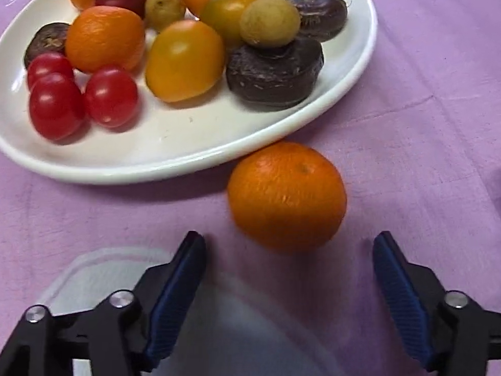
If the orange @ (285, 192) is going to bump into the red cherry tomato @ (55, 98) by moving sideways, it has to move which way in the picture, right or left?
left
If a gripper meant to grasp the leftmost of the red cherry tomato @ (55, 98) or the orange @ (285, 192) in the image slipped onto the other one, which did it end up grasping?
the orange
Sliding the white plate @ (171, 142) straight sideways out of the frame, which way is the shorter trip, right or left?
left
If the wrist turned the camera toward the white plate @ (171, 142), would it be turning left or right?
left
